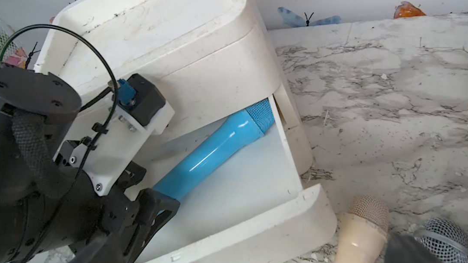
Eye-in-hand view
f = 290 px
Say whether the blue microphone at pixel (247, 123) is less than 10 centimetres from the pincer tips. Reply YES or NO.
NO
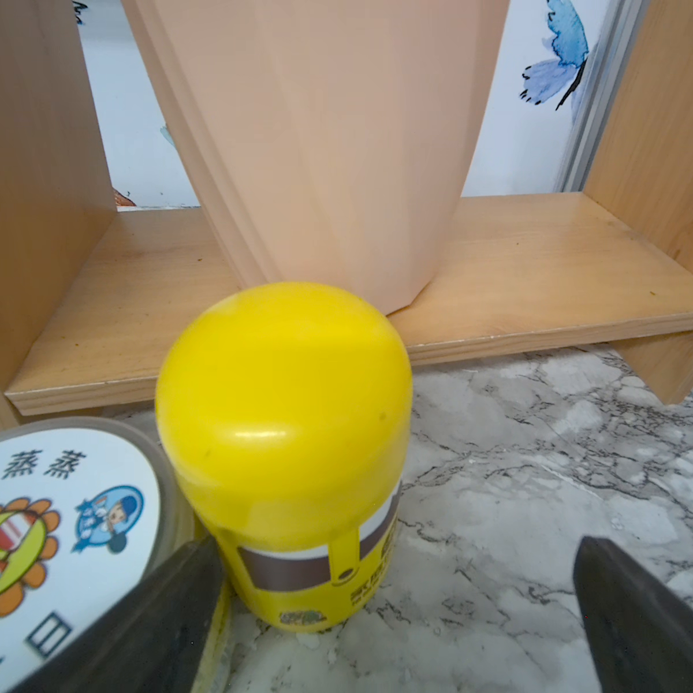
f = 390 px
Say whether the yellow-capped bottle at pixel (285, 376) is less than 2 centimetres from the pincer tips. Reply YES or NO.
NO
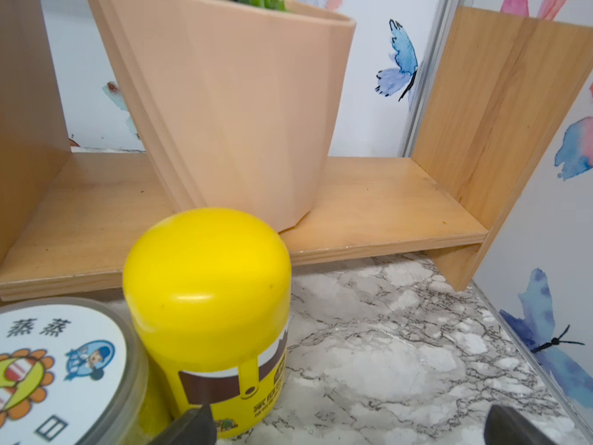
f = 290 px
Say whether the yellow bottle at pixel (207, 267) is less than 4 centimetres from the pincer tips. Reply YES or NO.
NO
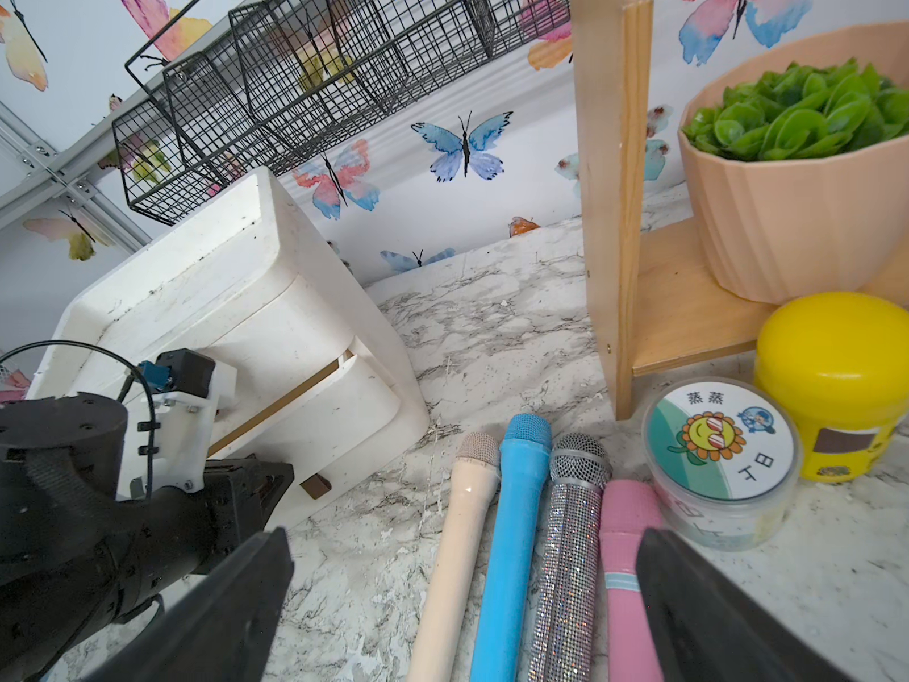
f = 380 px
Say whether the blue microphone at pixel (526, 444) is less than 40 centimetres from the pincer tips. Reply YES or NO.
YES
